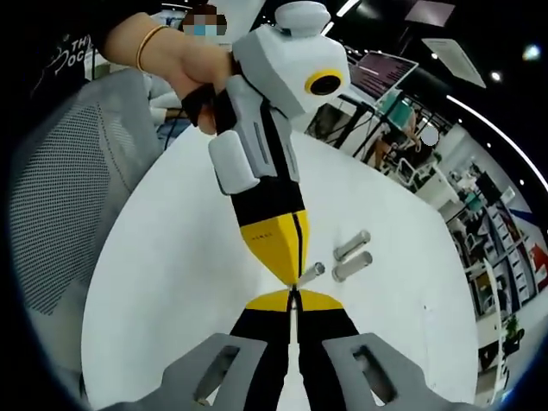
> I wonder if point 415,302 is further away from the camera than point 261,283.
yes
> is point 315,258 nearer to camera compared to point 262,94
no
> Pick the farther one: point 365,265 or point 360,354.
point 365,265
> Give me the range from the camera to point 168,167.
10.1 inches
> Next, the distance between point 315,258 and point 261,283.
3.6 inches
